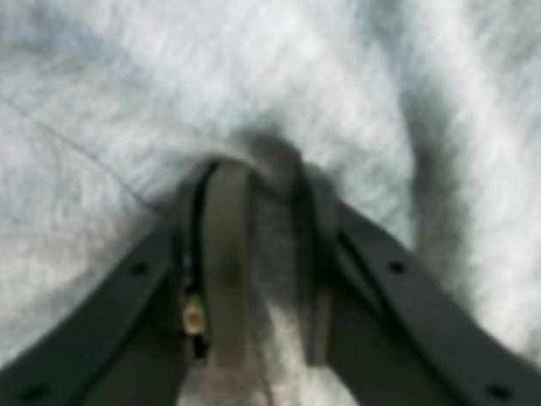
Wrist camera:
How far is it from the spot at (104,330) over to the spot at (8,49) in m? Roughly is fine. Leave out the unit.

0.07

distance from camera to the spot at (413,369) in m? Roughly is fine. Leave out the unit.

0.06

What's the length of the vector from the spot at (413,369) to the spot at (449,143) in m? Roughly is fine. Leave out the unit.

0.06

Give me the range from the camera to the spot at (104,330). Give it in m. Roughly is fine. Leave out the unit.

0.07

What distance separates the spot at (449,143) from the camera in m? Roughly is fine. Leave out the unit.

0.10

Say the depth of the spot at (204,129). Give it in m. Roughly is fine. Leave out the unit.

0.11

